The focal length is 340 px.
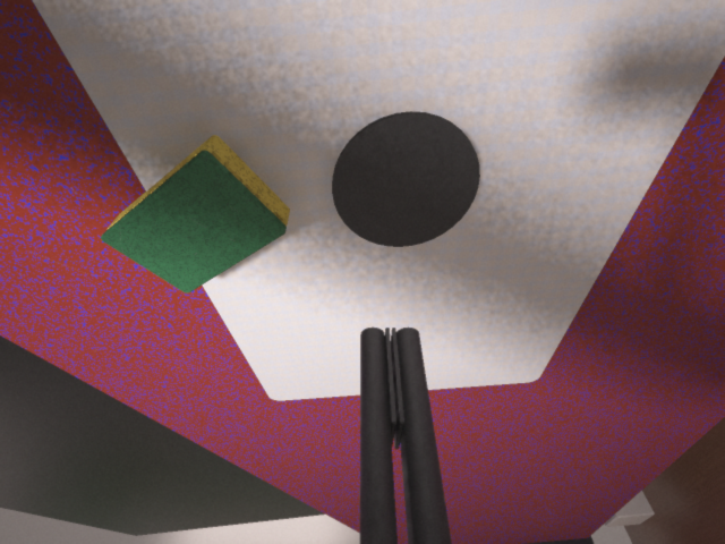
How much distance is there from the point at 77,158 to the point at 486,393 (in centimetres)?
43.3

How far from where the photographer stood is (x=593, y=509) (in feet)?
2.98

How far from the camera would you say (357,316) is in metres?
0.29

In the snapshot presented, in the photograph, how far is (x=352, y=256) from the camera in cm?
24.4

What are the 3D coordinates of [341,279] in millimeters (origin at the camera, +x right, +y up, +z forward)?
(-16, -6, 260)

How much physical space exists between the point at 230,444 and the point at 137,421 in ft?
6.85

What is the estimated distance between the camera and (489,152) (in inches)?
7.60

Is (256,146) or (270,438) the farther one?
(270,438)

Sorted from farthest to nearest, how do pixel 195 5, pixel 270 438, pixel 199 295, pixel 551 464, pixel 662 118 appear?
pixel 551 464, pixel 270 438, pixel 199 295, pixel 662 118, pixel 195 5

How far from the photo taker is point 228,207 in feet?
0.60

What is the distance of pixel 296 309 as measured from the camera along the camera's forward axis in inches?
11.16

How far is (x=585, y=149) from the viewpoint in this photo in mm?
194

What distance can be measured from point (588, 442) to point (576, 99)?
0.57 m

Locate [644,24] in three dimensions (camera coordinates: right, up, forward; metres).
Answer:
(0.128, 0.112, 0.153)

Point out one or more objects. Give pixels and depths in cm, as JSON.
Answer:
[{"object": "coaster", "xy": [406, 179], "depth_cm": 19.9}, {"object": "sponge", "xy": [199, 218], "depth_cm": 18.7}]

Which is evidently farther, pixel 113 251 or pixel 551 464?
pixel 551 464

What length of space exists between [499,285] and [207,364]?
285mm

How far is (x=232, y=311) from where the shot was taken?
28.1cm
